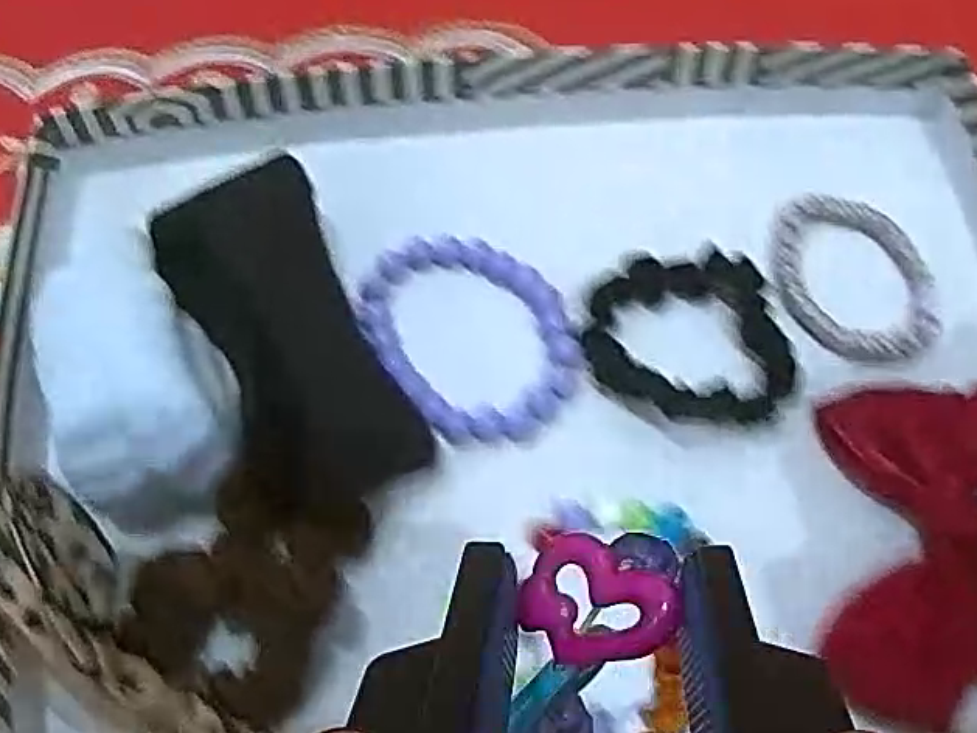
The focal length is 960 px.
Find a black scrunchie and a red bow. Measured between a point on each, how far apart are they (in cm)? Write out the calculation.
Black scrunchie: at (721, 278), depth ≈ 30.0 cm
Red bow: at (945, 621), depth ≈ 24.7 cm
Gap in the image plane ≈ 11.4 cm
Depth gap = 30.0 - 24.7 = 5.3 cm
Total distance = √(gap in the image plane² + depth gap²) = √(11.4² + 5.3²) = 12.6 cm
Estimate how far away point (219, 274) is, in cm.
25.1
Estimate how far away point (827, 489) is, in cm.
28.3
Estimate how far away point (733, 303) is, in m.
0.298
